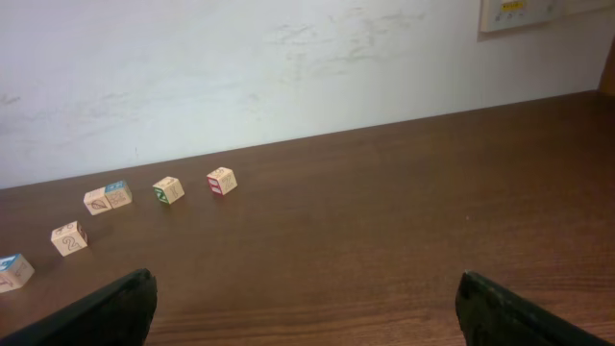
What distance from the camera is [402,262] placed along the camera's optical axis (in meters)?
0.316

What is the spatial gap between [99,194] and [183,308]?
0.296 metres

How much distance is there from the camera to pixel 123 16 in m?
0.522

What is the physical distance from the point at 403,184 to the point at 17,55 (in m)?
0.694

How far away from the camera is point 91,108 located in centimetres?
59.8

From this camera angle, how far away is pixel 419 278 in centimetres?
29.6

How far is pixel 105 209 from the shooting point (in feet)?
1.658

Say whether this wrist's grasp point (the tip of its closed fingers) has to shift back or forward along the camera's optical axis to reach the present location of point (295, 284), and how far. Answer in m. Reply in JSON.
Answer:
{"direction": "forward", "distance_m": 0.220}

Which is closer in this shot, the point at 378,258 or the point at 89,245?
the point at 378,258

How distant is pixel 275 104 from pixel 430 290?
1.425ft

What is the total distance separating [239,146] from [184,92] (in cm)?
14.7

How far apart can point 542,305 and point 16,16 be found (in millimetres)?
817

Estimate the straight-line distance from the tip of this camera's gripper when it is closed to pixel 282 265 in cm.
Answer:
25.4

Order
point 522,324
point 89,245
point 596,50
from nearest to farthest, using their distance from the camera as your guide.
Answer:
point 522,324 < point 89,245 < point 596,50

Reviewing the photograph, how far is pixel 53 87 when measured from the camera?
22.71 inches

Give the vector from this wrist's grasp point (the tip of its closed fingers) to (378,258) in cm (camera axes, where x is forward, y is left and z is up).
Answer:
(23.2, -7.7, -5.5)

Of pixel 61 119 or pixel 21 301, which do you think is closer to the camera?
pixel 21 301

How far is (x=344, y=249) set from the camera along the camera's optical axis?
0.346 metres

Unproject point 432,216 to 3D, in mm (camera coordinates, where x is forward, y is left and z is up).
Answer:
(368, -151, -53)

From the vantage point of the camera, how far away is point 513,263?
0.958 feet

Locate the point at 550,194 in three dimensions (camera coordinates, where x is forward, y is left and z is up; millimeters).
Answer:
(367, -292, -27)

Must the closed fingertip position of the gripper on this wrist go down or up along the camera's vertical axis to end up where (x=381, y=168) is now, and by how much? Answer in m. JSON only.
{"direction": "up", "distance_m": 0.040}

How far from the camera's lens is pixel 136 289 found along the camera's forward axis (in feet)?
0.278

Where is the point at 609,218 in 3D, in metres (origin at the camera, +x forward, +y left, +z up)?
(0.321, -0.316, -0.048)

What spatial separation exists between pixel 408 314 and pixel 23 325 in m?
0.392

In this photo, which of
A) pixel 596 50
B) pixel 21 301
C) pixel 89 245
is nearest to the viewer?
pixel 21 301
